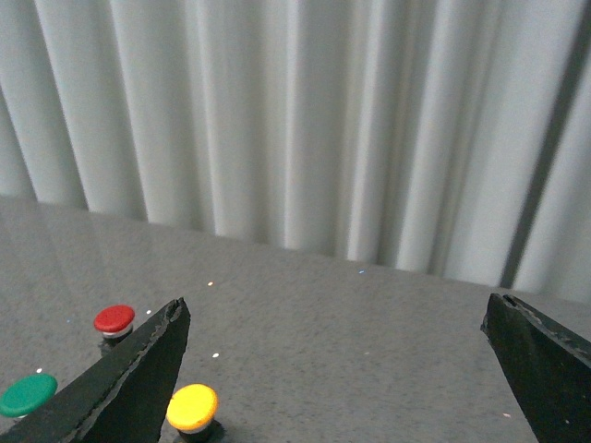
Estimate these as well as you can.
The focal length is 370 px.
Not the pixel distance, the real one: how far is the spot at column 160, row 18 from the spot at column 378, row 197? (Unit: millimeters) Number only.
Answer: 458
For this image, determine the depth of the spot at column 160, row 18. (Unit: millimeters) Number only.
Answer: 591
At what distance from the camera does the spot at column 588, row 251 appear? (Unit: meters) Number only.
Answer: 0.545
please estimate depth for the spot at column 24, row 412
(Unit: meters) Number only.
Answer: 0.272
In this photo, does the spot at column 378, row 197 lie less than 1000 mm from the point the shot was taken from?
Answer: yes
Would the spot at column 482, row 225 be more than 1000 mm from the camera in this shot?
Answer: no
